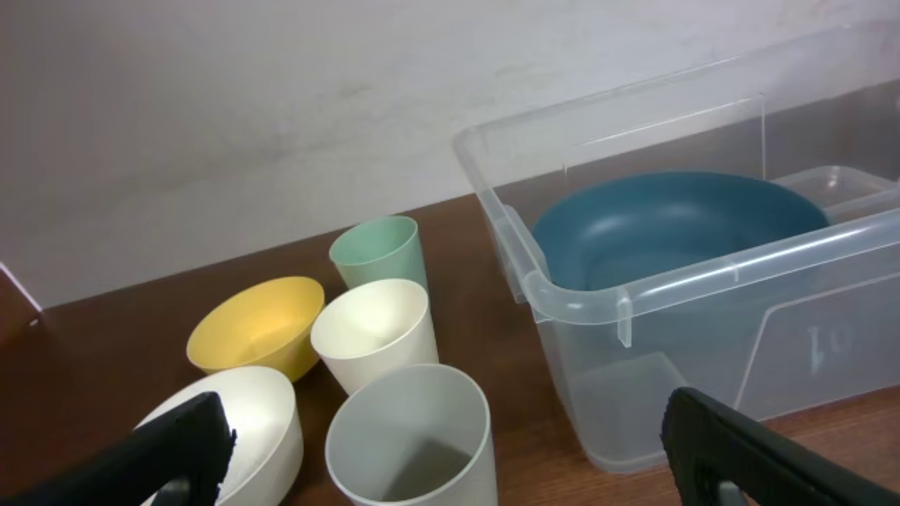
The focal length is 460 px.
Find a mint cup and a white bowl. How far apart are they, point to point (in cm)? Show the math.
Mint cup: pixel (363, 243), depth ~ 39.9 cm
White bowl: pixel (255, 388), depth ~ 32.7 cm
Difference across the image ~ 12.4 cm
Depth difference = 39.9 - 32.7 = 7.2 cm
Straight-line distance = sqrt(difference across the image**2 + depth difference**2) = sqrt(12.4**2 + 7.2**2) = 14.3 cm
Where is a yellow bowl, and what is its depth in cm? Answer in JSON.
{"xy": [251, 332], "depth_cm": 43.0}
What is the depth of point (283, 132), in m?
0.561
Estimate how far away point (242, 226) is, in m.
0.610
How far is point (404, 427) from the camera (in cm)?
24.6
